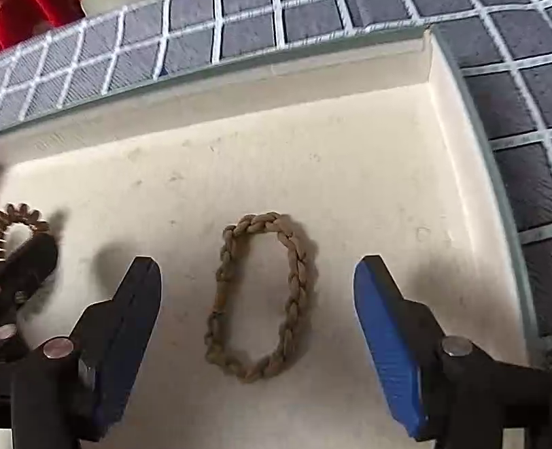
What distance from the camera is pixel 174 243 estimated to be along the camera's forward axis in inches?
7.03

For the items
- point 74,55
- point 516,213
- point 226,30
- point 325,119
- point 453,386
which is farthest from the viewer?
point 74,55

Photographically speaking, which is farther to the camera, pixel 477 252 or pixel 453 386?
pixel 477 252

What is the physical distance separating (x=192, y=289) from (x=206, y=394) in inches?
1.72

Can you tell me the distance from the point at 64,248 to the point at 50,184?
4.7 centimetres

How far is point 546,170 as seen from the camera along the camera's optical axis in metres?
0.149

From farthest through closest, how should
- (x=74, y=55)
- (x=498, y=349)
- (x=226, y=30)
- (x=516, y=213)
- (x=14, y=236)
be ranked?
1. (x=74, y=55)
2. (x=226, y=30)
3. (x=14, y=236)
4. (x=516, y=213)
5. (x=498, y=349)

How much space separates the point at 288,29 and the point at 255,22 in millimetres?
25

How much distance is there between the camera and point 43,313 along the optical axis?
0.181 metres

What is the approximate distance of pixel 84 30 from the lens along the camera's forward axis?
27.7 centimetres

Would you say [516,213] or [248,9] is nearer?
[516,213]

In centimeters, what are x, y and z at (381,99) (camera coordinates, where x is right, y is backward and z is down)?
(4.9, -18.1, -5.6)

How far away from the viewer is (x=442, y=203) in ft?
0.513

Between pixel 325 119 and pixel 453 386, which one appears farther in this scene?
pixel 325 119

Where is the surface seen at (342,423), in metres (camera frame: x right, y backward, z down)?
(0.024, -0.135, 0.071)

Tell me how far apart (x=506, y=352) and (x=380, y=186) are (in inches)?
3.26

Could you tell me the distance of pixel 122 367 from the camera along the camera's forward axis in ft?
0.274

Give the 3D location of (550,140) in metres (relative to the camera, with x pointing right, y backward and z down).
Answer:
(0.122, -0.153, -0.032)

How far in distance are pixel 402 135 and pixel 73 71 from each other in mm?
234

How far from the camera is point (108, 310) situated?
0.298 ft

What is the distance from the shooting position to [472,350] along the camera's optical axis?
0.080m

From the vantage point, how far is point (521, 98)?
0.164m

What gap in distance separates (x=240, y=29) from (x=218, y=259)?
14.5 cm
